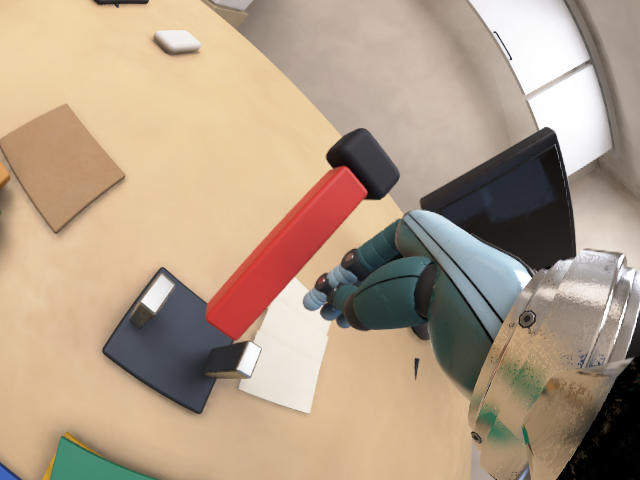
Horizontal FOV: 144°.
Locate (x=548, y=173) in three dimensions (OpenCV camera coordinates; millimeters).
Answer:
(562, -164, 431)

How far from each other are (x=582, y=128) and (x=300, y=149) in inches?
101.44

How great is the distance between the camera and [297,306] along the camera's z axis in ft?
1.367

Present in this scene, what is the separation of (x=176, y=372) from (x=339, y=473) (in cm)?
32.3

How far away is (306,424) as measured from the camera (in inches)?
12.43

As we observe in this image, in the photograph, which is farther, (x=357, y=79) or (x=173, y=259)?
(x=357, y=79)

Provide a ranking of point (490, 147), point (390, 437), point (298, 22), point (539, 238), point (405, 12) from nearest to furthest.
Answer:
1. point (390, 437)
2. point (539, 238)
3. point (405, 12)
4. point (298, 22)
5. point (490, 147)

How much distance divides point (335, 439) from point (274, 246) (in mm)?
376

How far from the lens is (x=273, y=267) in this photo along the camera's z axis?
0.552 feet

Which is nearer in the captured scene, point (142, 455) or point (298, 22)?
point (142, 455)

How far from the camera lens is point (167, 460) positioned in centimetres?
16.3

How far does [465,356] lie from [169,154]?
1.436ft

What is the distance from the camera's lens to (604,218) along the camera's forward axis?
1399mm

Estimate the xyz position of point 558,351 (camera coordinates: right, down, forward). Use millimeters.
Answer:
(39, 18, 26)

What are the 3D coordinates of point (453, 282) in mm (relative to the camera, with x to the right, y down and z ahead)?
(37, 12, 63)

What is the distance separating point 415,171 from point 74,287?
2767 millimetres

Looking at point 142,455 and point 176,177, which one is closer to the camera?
point 142,455

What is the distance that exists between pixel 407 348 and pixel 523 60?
2.187 m

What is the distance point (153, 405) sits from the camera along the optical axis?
189 mm

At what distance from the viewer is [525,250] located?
57.9cm

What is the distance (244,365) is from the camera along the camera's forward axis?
0.658 ft

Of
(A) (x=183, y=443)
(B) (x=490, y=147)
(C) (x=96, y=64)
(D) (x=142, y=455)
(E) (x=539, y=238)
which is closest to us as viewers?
(D) (x=142, y=455)

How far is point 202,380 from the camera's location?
237 mm
